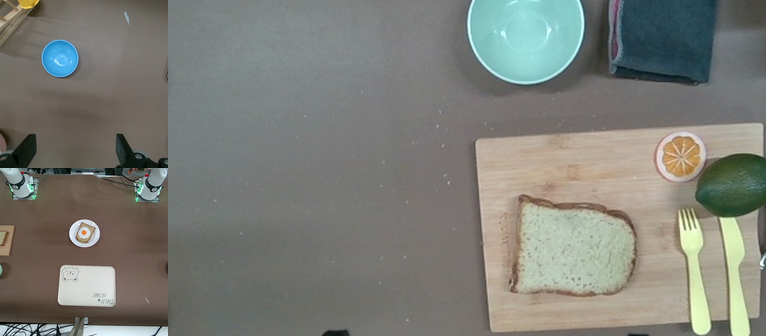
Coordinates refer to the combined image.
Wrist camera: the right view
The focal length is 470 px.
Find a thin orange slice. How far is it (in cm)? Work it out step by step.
Position in the image: (683, 155)
Edges: (655, 157), (706, 157)
Span in pixels = 706 − 655 = 51 px
Actual span ≈ 5.8 cm
Distance = focal length × actual span ÷ span in pixels = 470 × 5.8 ÷ 51 = 53.5 cm
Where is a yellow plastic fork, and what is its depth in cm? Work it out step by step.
Position in the image: (695, 270)
Edges: (687, 208), (703, 335)
Span in pixels = √((703 − 687)² + (335 − 208)²) = 128 px
Actual span ≈ 15.9 cm
Distance = focal length × actual span ÷ span in pixels = 470 × 15.9 ÷ 128 = 58.4 cm
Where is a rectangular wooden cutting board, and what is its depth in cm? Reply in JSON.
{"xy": [586, 154], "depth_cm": 54.1}
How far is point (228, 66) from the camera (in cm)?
54.6
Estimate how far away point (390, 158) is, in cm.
55.9
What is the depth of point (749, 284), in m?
0.559
